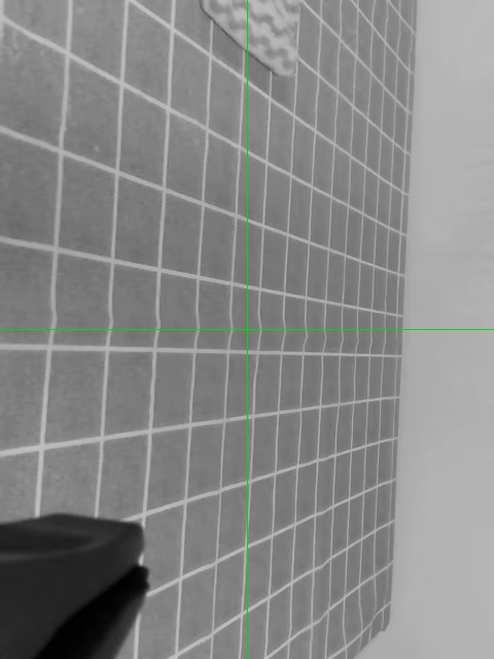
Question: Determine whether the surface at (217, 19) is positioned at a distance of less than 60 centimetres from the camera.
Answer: Yes.

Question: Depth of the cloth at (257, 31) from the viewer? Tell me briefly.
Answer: Depth: 41.2 centimetres.

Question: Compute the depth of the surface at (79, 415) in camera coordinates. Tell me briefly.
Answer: Roughly 29.3 centimetres.

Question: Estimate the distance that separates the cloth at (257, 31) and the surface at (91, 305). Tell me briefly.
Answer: Close to 23.1 centimetres.

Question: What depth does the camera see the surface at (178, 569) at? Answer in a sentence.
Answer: Its depth is about 35.9 centimetres.

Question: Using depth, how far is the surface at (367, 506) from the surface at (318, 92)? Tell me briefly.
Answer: Estimated: 37.7 centimetres.

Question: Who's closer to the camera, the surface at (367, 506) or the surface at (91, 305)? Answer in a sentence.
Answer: It looks like the surface at (91, 305) is nearer.

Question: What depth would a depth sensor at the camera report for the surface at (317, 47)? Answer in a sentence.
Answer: Its depth is about 48.7 centimetres.

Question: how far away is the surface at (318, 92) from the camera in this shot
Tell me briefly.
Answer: Approximately 49.0 centimetres.

